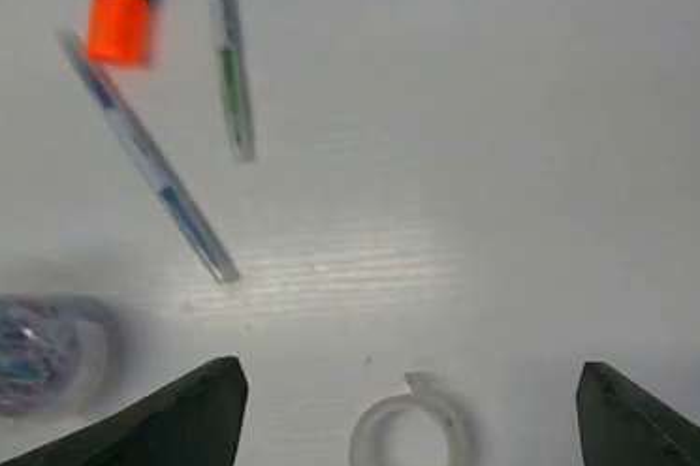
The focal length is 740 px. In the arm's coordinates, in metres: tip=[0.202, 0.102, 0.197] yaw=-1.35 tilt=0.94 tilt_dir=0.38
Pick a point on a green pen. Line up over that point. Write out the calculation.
Green pen: at (224, 29)
Going straight down, the gripper lands at: (517, 349)
Error right in the picture ≈ -0.134 m
Error up in the picture ≈ 0.150 m
Picture right, in the arm's axes = (cos(yaw), sin(yaw)) = (cos(-1.35), sin(-1.35)) = (0.219, -0.976)
Picture up, in the arm's axes = (-sin(yaw), cos(yaw)) = (0.976, 0.219)
Move = error right * picture right + error up * picture up = -0.134 * (0.219, -0.976) + 0.150 * (0.976, 0.219) = (0.117, 0.164) m
Target = tip + move = (0.202, 0.102) + (0.117, 0.164) = (0.319, 0.266) m
Distance to move = sqrt(0.117^2 + 0.164^2) = 0.201 m
Lined up to begin with (within 0.02 m)? 0.201 >= 0.02, so no
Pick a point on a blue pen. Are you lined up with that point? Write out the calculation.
Blue pen: at (142, 149)
Going straight down, the gripper lands at: (517, 349)
Error right in the picture ≈ -0.177 m
Error up in the picture ≈ 0.094 m
Picture right, in the arm's axes = (cos(yaw), sin(yaw)) = (cos(-1.35), sin(-1.35)) = (0.219, -0.976)
Picture up, in the arm's axes = (-sin(yaw), cos(yaw)) = (0.976, 0.219)
Move = error right * picture right + error up * picture up = -0.177 * (0.219, -0.976) + 0.094 * (0.976, 0.219) = (0.053, 0.193) m
Target = tip + move = (0.202, 0.102) + (0.053, 0.193) = (0.255, 0.295) m
Distance to move = sqrt(0.053^2 + 0.193^2) = 0.200 m
Lined up (within 0.02 m)? 0.200 >= 0.02, so no
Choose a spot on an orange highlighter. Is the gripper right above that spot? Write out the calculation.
Orange highlighter: at (121, 14)
Going straight down, the gripper lands at: (517, 349)
Error right in the picture ≈ -0.182 m
Error up in the picture ≈ 0.157 m
Picture right, in the arm's axes = (cos(yaw), sin(yaw)) = (cos(-1.35), sin(-1.35)) = (0.219, -0.976)
Picture up, in the arm's axes = (-sin(yaw), cos(yaw)) = (0.976, 0.219)
Move = error right * picture right + error up * picture up = -0.182 * (0.219, -0.976) + 0.157 * (0.976, 0.219) = (0.113, 0.212) m
Target = tip + move = (0.202, 0.102) + (0.113, 0.212) = (0.315, 0.314) m
Distance to move = sqrt(0.113^2 + 0.212^2) = 0.240 m
Lined up (within 0.02 m)? 0.240 >= 0.02, so no
